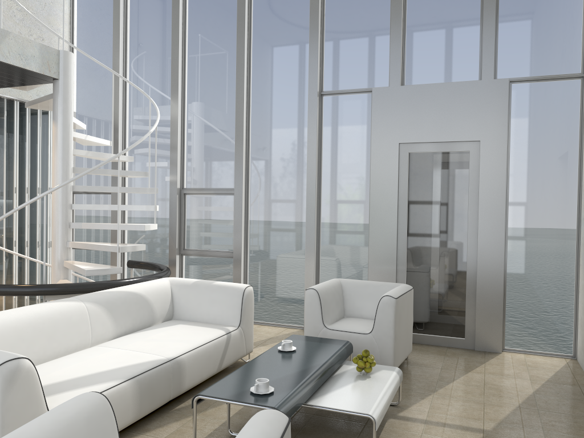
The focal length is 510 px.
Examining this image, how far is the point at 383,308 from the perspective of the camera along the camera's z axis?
412 cm

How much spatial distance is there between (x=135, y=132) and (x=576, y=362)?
18.7ft

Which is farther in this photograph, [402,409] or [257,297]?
[257,297]

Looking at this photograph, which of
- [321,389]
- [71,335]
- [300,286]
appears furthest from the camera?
[300,286]

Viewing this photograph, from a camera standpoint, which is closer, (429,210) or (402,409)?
(402,409)

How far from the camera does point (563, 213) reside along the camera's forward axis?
4878mm

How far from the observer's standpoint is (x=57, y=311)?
342cm

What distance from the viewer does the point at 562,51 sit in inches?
192

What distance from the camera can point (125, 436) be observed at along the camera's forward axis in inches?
120

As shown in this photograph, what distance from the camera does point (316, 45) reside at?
18.5 ft

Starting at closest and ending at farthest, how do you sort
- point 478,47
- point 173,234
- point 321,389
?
point 321,389 → point 478,47 → point 173,234

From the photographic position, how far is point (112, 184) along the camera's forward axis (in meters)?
6.69

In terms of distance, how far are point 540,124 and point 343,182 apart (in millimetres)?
2058

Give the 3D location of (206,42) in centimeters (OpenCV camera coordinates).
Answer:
(-107, -219, 628)

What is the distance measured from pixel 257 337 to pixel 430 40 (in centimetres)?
364

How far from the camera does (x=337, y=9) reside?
5.67 m

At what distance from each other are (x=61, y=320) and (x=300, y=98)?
359 centimetres

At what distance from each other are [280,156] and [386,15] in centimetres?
193

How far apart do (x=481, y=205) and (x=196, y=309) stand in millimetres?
2943

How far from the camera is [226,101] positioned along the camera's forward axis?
6.19 meters

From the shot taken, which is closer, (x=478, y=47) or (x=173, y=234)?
(x=478, y=47)

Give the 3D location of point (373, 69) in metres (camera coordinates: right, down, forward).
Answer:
(0.89, -1.64, 5.53)

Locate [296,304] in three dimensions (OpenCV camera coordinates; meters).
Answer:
(0.05, 1.00, 5.89)
